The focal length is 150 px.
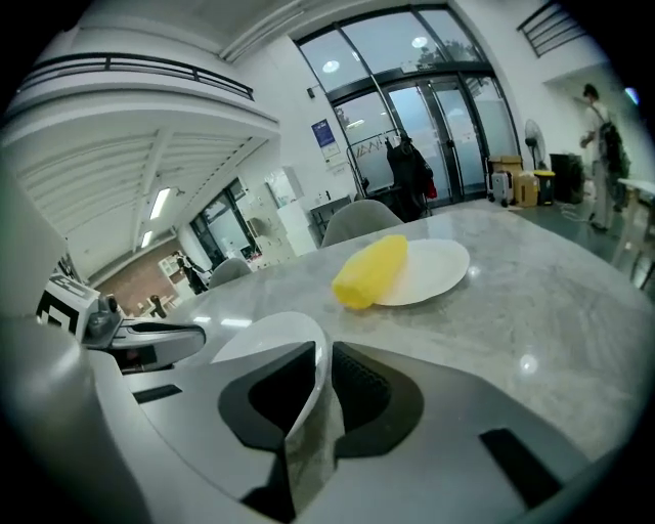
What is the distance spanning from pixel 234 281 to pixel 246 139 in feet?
11.483

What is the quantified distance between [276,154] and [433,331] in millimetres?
3509

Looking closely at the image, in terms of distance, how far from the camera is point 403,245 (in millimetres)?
201

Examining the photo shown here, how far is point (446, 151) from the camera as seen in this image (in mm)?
1988

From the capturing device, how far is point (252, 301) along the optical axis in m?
0.300

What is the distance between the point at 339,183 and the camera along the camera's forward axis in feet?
8.523

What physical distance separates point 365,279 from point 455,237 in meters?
0.200

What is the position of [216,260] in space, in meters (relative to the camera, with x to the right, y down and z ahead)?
(-3.615, -0.193, 4.611)

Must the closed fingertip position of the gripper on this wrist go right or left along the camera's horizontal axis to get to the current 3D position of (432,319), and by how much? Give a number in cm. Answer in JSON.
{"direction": "right", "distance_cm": 10.6}

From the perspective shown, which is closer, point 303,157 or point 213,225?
point 303,157

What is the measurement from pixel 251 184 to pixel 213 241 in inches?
101.66

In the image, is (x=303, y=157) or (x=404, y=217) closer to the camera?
(x=404, y=217)

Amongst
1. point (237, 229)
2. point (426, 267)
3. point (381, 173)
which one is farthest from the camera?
point (237, 229)

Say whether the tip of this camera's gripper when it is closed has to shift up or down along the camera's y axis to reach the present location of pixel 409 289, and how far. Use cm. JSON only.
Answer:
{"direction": "up", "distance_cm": 2.9}

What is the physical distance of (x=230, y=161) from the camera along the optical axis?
278.9cm

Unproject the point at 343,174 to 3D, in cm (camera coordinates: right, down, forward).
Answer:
(35.2, -163.4, 250.4)

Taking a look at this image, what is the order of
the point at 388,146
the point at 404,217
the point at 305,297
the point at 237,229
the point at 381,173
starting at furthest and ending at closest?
the point at 237,229, the point at 381,173, the point at 388,146, the point at 404,217, the point at 305,297

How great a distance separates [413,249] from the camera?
8.54 inches

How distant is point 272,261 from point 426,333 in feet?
11.723

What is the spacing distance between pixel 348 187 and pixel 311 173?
0.747 metres

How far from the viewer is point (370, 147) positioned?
7.316ft

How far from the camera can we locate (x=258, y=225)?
10.003 ft

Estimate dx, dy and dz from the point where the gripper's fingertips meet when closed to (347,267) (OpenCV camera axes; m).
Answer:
(0.033, -0.051, 0.058)

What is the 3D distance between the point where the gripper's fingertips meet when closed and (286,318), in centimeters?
7.8

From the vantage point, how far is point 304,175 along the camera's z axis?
267.9 centimetres

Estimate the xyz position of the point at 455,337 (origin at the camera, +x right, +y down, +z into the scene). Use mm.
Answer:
(107, 58, 96)

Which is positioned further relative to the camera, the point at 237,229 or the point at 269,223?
the point at 237,229
